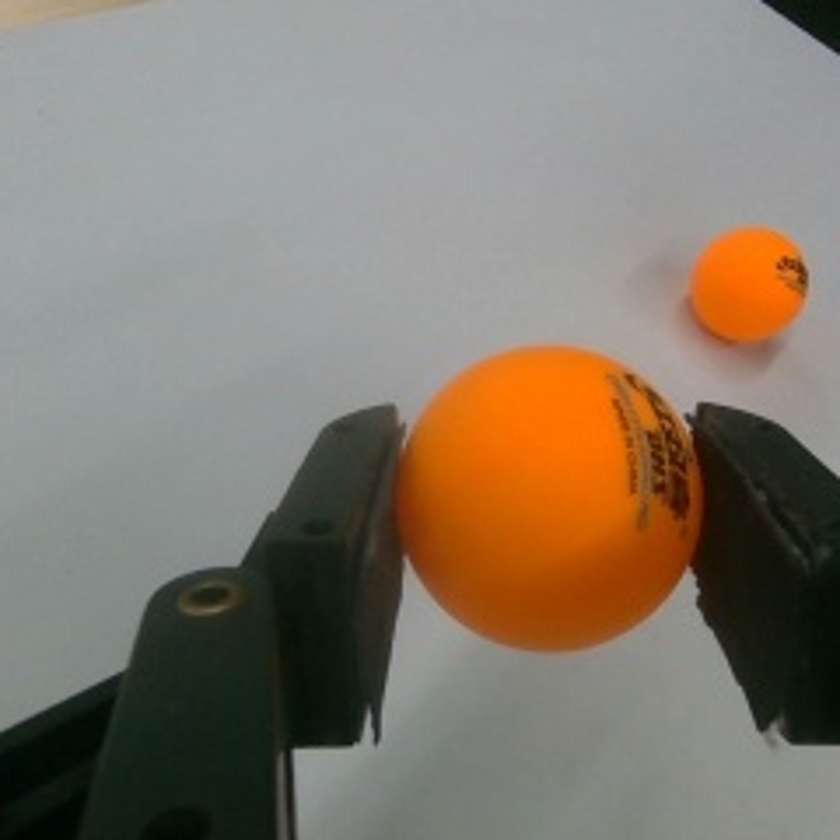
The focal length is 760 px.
From the image, the width of the orange ping-pong ball is estimated at 33 mm.
